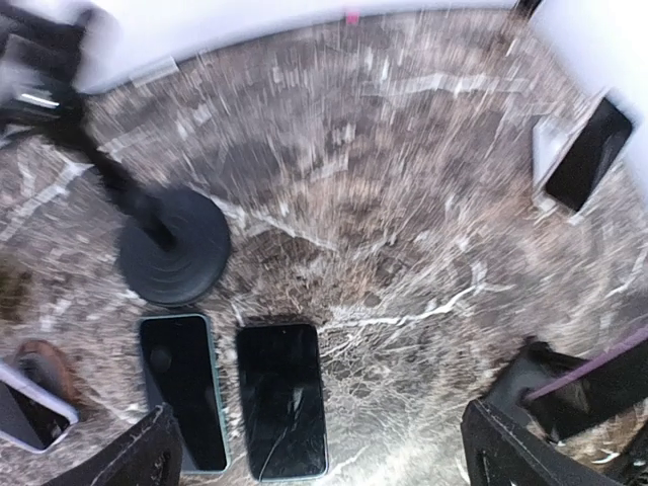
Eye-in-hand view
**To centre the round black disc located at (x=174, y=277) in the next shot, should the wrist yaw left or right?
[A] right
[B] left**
[B]

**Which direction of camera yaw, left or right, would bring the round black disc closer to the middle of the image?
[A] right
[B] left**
[B]

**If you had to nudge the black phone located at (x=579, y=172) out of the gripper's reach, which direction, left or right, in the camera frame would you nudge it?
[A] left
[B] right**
[B]

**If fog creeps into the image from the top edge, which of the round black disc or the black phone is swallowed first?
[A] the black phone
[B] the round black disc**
[A]

